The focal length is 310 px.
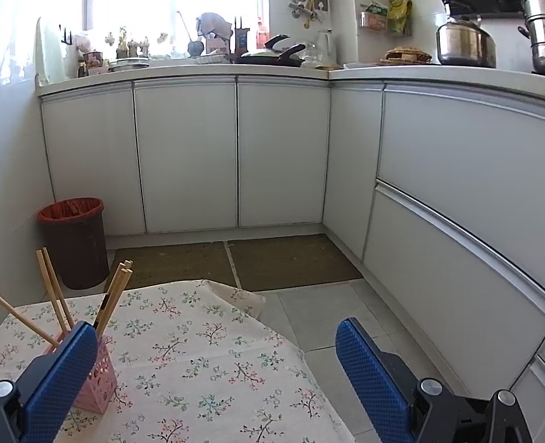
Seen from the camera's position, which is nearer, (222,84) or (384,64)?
(222,84)

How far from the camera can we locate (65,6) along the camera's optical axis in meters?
0.99

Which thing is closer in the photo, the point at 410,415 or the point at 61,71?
the point at 410,415

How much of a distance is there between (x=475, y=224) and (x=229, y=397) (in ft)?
2.05

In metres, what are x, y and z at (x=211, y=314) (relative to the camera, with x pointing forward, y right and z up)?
(0.556, -0.113, -0.176)

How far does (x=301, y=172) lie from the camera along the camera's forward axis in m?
1.34

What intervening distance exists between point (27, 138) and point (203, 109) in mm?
691

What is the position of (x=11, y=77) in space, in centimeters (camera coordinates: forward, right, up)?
(66.0, -83.4, 51.2)

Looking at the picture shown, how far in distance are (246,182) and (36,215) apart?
86.6 centimetres

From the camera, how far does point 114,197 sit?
1.15 m

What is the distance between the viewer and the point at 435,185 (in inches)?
28.65

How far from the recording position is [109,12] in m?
1.33

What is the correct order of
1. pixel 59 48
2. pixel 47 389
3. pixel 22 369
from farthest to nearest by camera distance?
1. pixel 59 48
2. pixel 22 369
3. pixel 47 389

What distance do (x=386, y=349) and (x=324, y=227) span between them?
76.0 centimetres

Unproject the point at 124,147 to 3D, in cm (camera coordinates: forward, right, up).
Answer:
(108.6, -57.2, 30.3)

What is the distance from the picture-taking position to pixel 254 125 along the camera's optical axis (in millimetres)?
1202

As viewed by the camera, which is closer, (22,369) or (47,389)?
(47,389)

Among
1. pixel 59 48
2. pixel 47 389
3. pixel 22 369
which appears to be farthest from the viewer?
pixel 59 48

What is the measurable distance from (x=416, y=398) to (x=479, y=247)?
678 millimetres

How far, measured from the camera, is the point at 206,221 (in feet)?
4.32

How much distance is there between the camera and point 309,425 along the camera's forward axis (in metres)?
0.35

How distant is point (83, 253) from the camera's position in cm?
93.8

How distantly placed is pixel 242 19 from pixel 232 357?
1.77 meters
